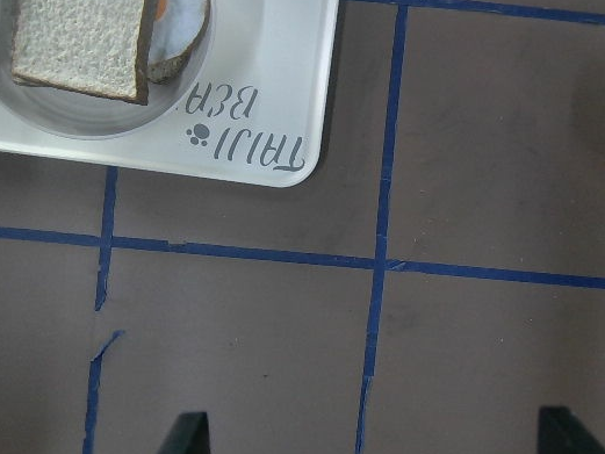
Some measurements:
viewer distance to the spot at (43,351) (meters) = 0.486
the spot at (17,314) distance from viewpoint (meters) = 0.487
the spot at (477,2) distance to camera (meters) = 0.475
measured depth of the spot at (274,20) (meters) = 0.480
